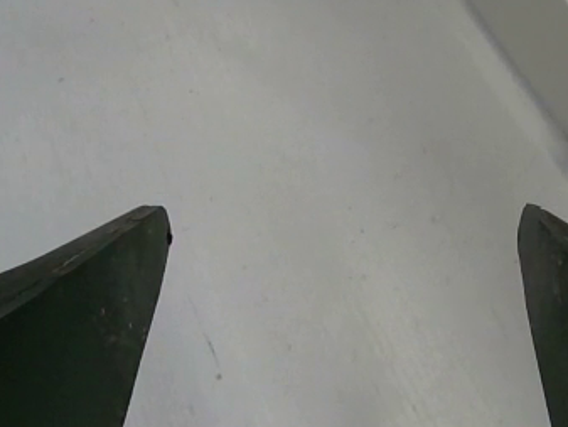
- farther from lens, point (447, 421) or point (27, 326): Point (447, 421).
- estimated depth of point (447, 235): 33.9 cm.
- point (177, 206) distance from lens: 35.1 cm.
